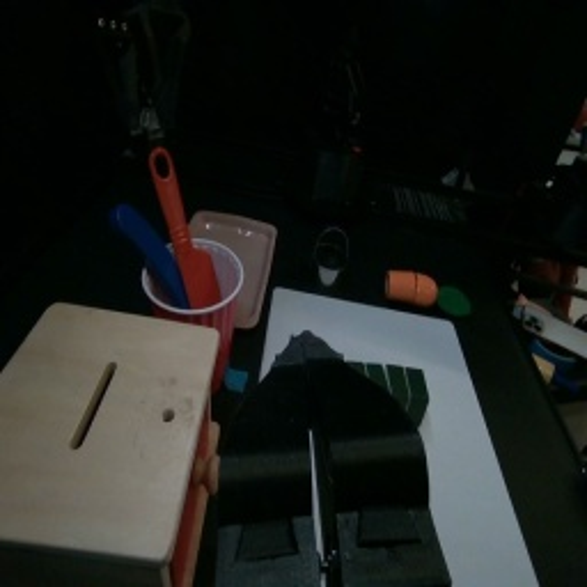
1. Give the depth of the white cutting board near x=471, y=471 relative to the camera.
40.4 cm
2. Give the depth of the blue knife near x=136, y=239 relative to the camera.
35.0 cm
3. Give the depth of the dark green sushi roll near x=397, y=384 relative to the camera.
41.4 cm
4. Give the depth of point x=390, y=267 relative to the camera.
64.9 cm
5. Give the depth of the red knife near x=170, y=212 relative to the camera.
39.4 cm
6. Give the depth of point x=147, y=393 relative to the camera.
26.7 cm
